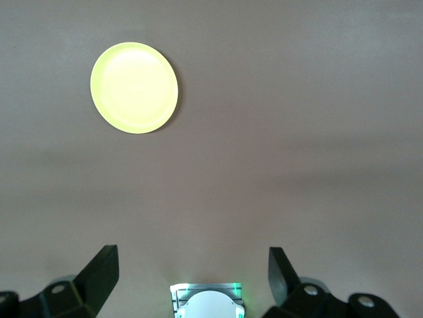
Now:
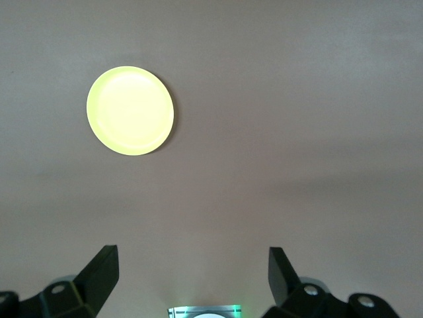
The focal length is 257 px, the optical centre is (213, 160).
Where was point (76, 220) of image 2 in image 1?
[80, 198]
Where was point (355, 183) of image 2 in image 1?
[357, 165]
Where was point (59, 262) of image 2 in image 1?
[63, 239]
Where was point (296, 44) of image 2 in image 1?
[303, 21]
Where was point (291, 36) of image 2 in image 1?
[298, 13]
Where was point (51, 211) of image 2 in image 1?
[55, 189]
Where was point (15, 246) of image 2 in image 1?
[20, 222]
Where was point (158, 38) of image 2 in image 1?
[163, 13]
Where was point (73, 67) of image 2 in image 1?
[77, 43]
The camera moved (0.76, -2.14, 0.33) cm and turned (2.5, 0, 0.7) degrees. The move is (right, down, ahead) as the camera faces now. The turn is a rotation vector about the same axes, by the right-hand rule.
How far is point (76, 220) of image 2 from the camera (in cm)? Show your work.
Same point in image 1: (80, 198)
Lens distortion: small
Without the rotation = (80, 198) rotated by (-2.5, 0, -0.7) degrees = (80, 211)
Shift in y = 211 − 220 = -9 px, too small to triangulate
Depth ≈ 62.3 cm
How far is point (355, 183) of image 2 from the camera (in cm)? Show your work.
Same point in image 1: (357, 165)
Lens distortion: small
Without the rotation = (357, 165) rotated by (-2.5, 0, -0.7) degrees = (357, 174)
Shift in y = 174 − 183 = -9 px, too small to triangulate
Depth ≈ 58.2 cm
